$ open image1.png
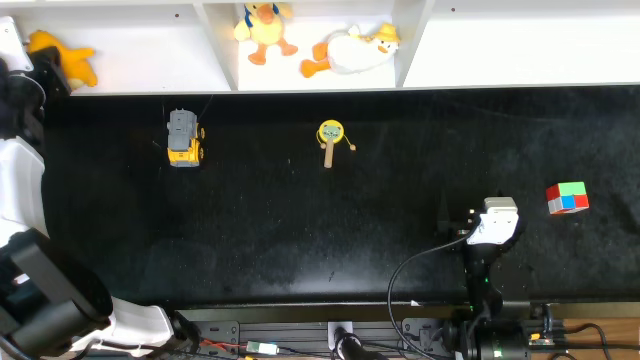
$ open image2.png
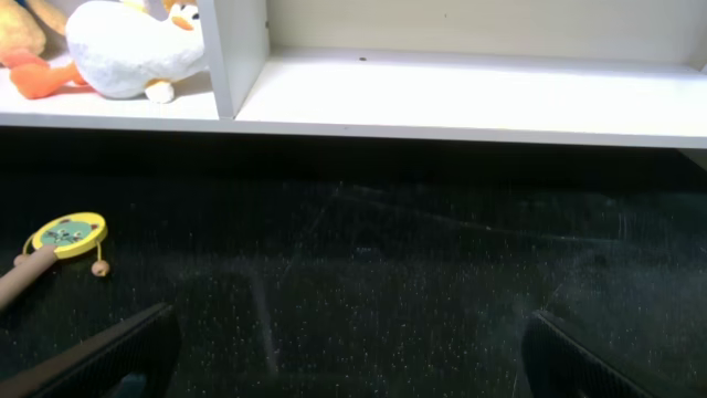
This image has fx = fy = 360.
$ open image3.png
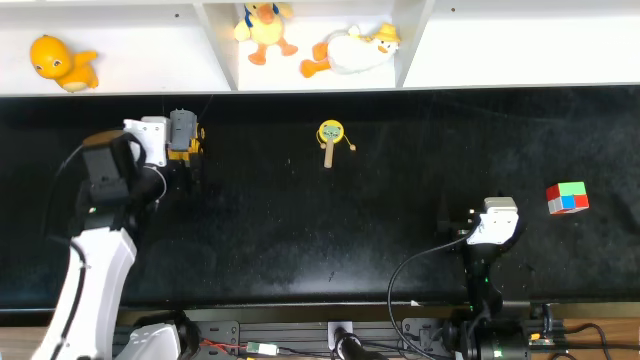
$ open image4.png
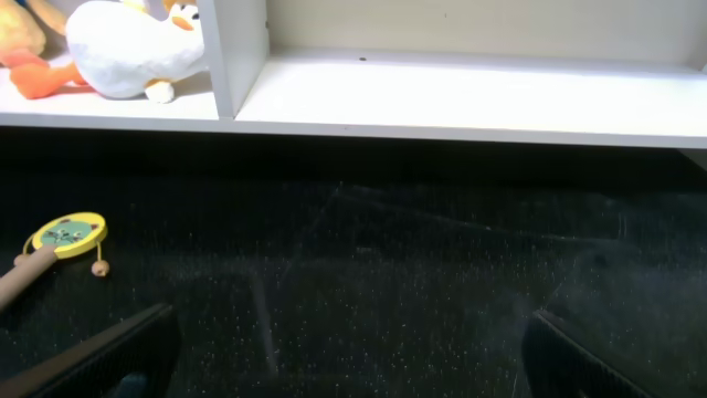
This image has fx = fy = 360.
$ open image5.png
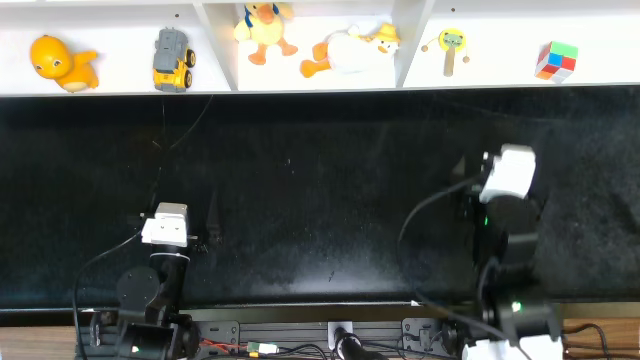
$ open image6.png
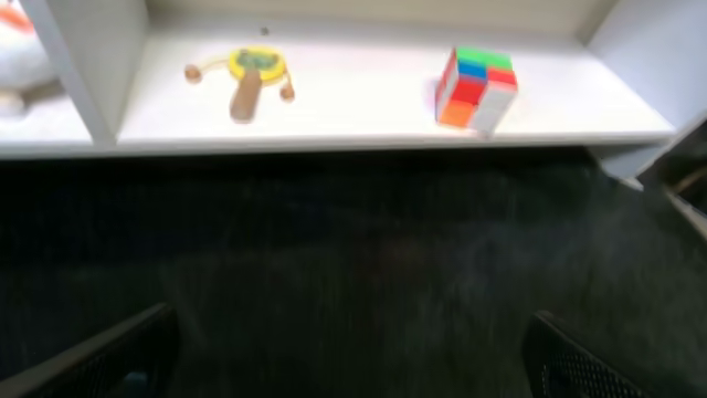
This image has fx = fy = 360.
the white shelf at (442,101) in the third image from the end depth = 0.333 m
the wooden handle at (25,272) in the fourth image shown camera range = 0.258 m
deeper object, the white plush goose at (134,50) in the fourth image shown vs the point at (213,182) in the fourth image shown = the point at (213,182) in the fourth image shown
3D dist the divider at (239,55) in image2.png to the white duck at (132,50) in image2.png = 0.081 m
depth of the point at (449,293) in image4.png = 0.276 m
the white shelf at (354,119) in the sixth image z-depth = 0.297 m
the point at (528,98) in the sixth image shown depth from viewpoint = 0.359 m
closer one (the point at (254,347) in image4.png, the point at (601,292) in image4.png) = the point at (254,347) in image4.png
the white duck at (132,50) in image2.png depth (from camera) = 0.281 m
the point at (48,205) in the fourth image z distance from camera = 0.342 m
